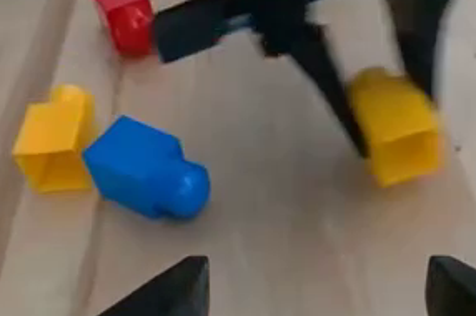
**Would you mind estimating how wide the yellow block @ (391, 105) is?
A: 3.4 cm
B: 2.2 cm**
A

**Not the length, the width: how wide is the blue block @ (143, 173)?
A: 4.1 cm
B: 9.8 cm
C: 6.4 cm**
A

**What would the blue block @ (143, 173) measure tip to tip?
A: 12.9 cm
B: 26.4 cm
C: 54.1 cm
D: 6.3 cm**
D

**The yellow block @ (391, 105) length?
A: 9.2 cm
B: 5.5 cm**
B

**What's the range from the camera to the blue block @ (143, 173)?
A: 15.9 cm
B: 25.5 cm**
B

